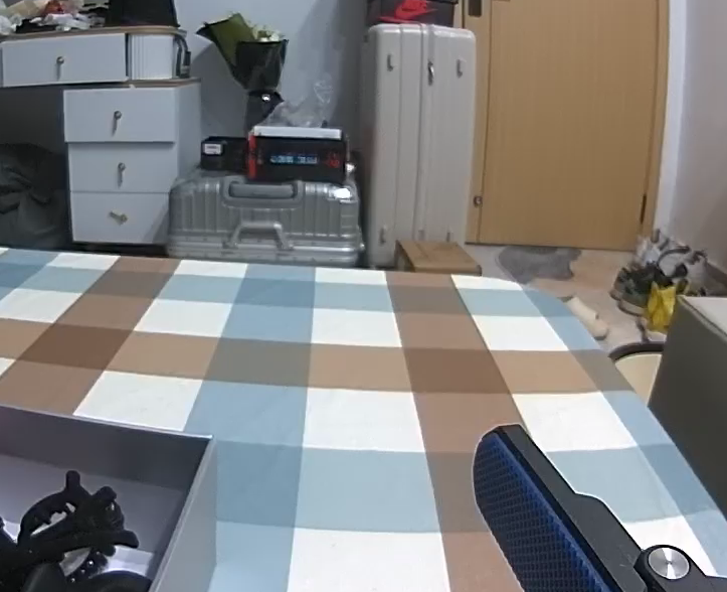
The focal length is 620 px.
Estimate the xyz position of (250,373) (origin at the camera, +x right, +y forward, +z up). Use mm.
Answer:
(-69, 379, -48)

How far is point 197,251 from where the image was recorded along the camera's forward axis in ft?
4.823

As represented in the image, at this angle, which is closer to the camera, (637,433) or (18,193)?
(637,433)

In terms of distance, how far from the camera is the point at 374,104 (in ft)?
5.282

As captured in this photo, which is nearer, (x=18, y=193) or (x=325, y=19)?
(x=18, y=193)

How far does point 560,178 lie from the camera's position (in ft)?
7.352

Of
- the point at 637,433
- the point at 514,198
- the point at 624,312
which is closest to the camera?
the point at 637,433

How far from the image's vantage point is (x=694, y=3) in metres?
1.948

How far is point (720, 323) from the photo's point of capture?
0.375 metres

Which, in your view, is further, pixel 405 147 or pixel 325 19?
pixel 325 19

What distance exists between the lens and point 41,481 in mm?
210

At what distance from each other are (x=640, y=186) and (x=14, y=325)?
7.734ft

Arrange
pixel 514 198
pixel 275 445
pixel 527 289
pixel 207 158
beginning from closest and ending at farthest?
pixel 275 445 < pixel 527 289 < pixel 207 158 < pixel 514 198

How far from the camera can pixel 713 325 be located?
379mm

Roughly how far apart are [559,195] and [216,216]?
1384 mm

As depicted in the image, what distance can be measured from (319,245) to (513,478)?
1408 mm

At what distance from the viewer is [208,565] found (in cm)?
20.5

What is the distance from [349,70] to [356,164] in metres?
0.411

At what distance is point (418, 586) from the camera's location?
227 millimetres

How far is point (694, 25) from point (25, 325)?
8.003 ft

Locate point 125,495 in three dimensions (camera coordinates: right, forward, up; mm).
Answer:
(-86, 212, -77)

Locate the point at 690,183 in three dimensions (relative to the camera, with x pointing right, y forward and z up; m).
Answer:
(1.281, 2.128, 0.389)

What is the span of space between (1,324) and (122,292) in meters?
0.109
